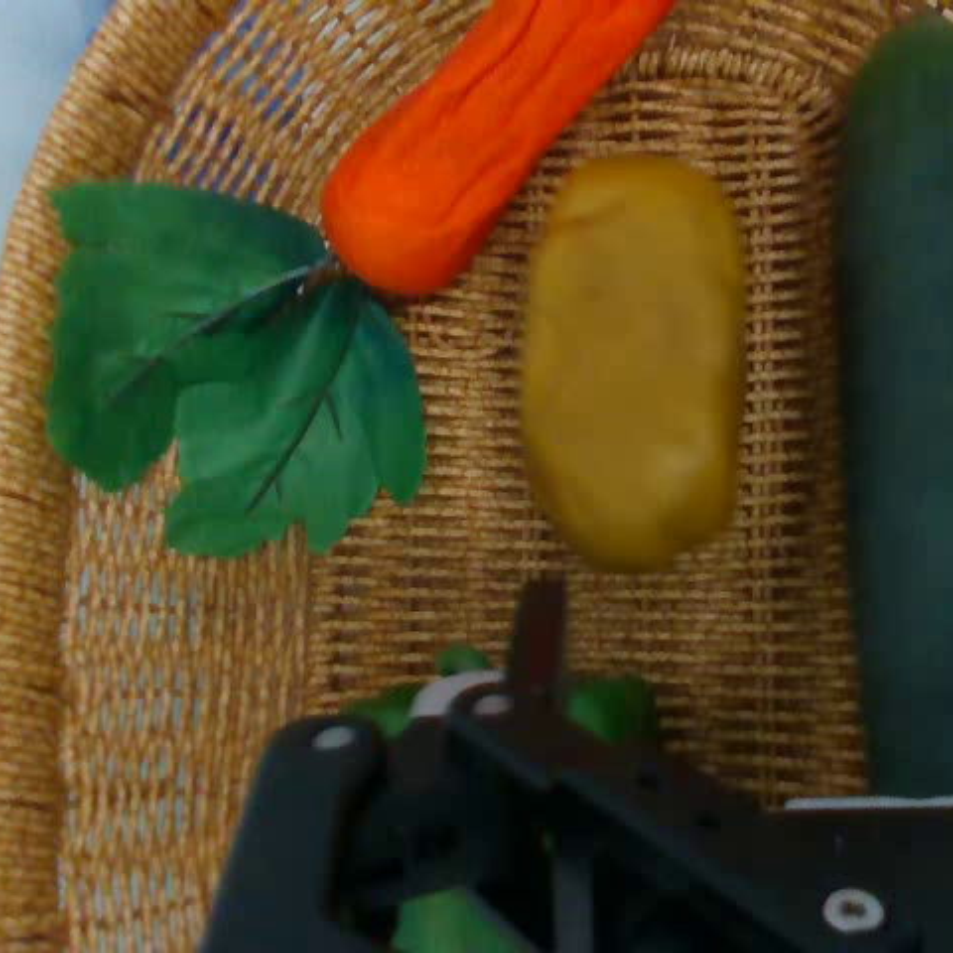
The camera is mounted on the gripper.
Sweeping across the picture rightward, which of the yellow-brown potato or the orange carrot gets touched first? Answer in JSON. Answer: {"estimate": "the orange carrot"}
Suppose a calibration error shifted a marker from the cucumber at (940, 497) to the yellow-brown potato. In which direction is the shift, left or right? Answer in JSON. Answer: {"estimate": "left"}
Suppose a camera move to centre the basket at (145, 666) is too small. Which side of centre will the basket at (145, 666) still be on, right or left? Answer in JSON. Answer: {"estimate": "left"}
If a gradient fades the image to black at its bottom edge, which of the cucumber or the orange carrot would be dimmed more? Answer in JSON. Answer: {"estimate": "the cucumber"}
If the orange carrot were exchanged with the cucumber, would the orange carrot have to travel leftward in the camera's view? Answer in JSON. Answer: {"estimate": "no"}
